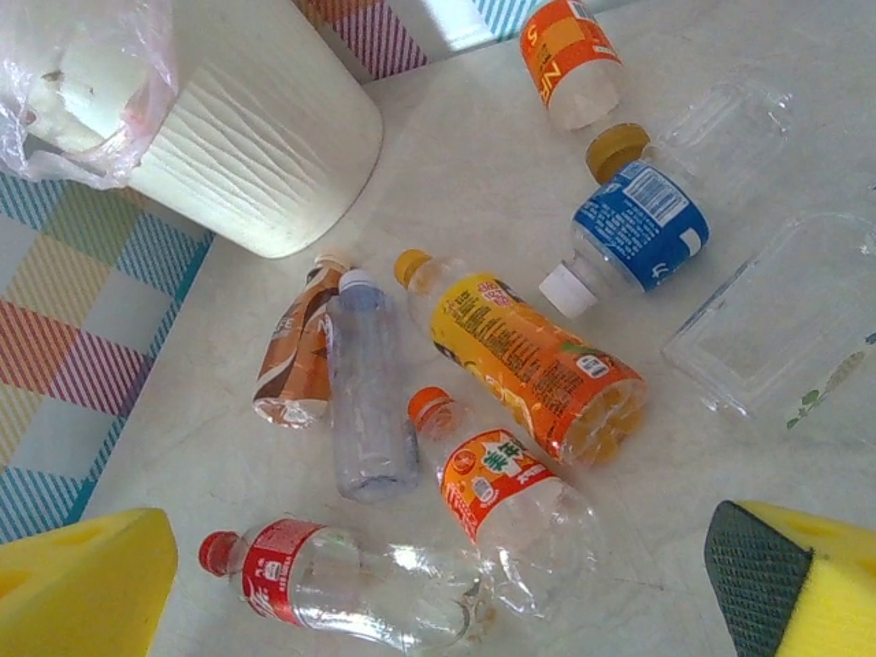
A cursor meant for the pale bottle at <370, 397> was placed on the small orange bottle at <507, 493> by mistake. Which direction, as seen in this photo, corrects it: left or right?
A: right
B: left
B

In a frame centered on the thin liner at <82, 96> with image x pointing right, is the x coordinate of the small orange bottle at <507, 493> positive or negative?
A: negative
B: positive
B

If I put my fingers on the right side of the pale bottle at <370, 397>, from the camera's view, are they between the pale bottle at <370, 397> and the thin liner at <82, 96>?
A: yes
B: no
B

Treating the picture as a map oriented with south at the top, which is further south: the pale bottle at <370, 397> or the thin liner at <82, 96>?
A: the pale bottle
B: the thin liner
B

